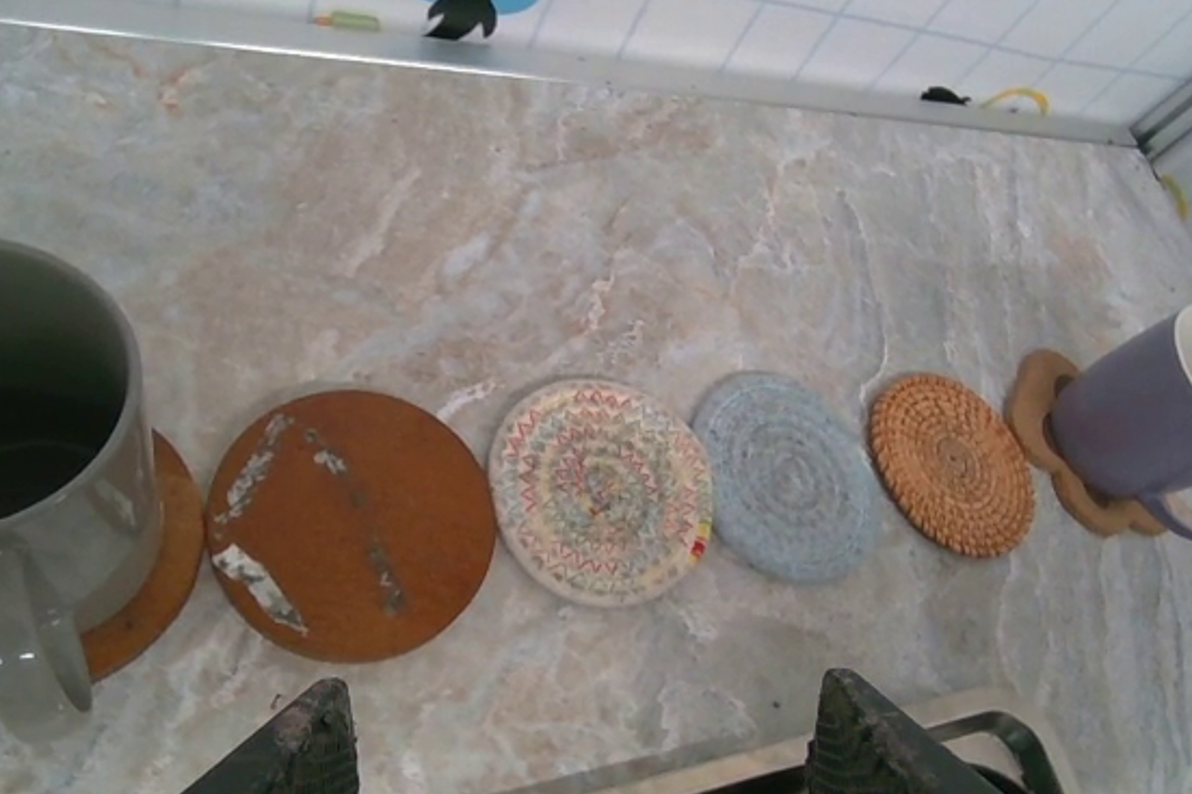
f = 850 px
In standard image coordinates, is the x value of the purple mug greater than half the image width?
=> Yes.
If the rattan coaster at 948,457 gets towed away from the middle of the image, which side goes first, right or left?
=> Right.
